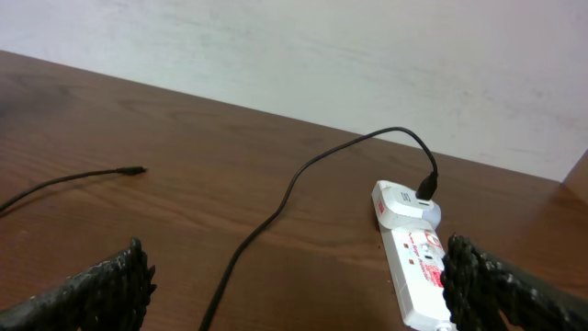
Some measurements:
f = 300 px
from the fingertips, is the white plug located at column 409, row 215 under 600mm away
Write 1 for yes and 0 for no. 1
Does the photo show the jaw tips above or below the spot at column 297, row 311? above
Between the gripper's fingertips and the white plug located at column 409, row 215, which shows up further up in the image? the white plug located at column 409, row 215
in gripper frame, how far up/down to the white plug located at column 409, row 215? down: 123mm
